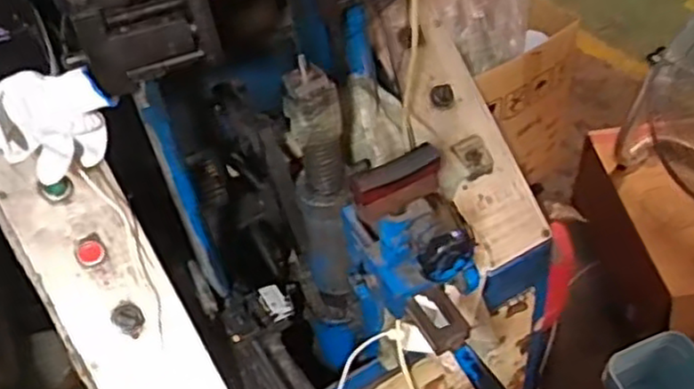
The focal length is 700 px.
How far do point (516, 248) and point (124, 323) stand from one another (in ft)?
1.82

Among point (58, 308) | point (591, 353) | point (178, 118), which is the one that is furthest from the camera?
point (591, 353)

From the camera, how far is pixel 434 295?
71.5 cm

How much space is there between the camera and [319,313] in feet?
3.33

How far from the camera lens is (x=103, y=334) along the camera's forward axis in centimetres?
87.0

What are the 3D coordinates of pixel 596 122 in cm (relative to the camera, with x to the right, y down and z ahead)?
(89.0, -26.1, 241.4)

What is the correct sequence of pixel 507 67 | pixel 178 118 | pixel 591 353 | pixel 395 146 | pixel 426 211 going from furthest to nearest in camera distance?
pixel 591 353 → pixel 507 67 → pixel 178 118 → pixel 395 146 → pixel 426 211

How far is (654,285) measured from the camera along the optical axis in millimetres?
1597

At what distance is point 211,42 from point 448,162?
41.4cm

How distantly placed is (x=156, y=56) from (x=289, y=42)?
37.6 centimetres

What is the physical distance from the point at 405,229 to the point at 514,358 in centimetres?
61.9

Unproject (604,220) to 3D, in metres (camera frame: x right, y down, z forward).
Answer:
(0.677, 0.068, 1.765)

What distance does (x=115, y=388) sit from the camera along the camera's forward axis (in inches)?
33.74

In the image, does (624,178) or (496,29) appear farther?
(624,178)

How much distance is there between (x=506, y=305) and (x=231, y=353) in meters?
0.42

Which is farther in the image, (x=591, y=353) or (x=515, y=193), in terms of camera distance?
(x=591, y=353)

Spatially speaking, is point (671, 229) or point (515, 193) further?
point (671, 229)

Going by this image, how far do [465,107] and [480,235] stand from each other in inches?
7.87

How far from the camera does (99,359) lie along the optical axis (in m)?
0.86

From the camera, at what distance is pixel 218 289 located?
3.392 feet

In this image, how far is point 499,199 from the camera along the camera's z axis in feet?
3.43

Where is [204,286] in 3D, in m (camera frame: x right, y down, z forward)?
(-0.198, 0.131, 1.017)

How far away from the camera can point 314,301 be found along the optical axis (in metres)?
1.02
